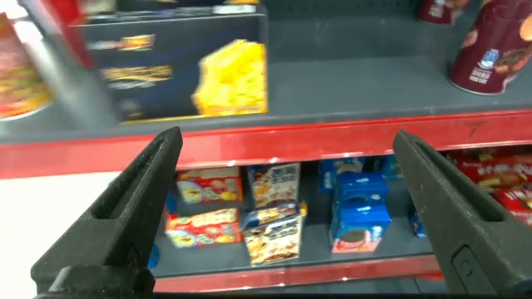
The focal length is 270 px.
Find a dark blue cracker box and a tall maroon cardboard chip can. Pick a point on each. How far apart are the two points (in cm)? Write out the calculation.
Dark blue cracker box: at (361, 221), depth ~ 52.3 cm
Tall maroon cardboard chip can: at (438, 12), depth ~ 44.0 cm
Gap across the image ~ 37.9 cm
Depth gap = 52.3 - 44.0 = 8.3 cm
Distance = sqrt(gap across the image**2 + depth gap**2) = sqrt(37.9**2 + 8.3**2) = 38.8 cm
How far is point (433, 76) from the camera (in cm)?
34.2
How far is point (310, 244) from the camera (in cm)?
62.0
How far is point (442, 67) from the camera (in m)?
0.358
